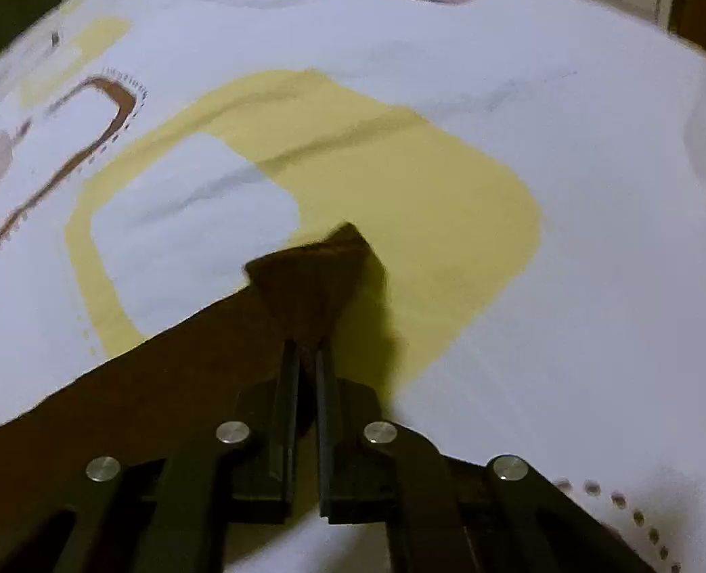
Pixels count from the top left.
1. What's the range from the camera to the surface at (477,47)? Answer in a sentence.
The distance from the camera to the surface at (477,47) is 232 mm.
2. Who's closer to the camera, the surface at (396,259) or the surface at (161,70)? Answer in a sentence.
Weighing the surface at (396,259) against the surface at (161,70) for camera distance, the nearer is the surface at (396,259).
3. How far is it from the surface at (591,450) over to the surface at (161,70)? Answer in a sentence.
The distance of the surface at (591,450) from the surface at (161,70) is about 404 mm.
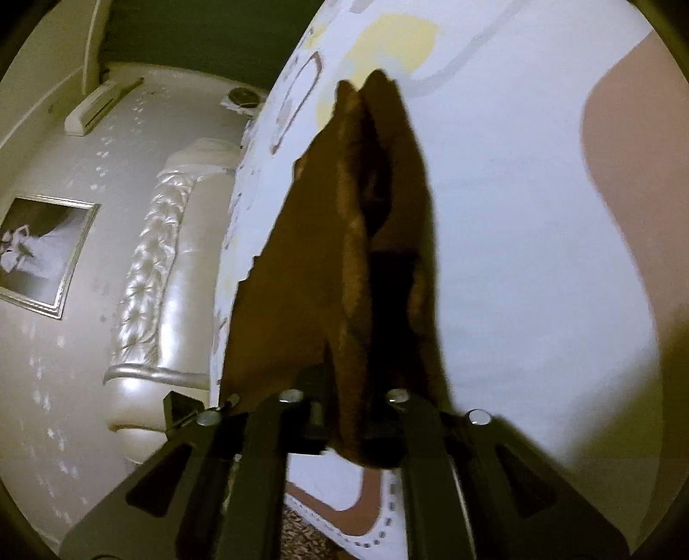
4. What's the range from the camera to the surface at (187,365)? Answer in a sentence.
The distance from the camera to the surface at (187,365) is 939 mm.
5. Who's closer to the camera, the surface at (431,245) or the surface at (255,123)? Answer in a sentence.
Weighing the surface at (431,245) against the surface at (255,123) for camera distance, the nearer is the surface at (431,245).
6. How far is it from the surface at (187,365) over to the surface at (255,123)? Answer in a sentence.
The distance of the surface at (187,365) from the surface at (255,123) is about 1425 mm.
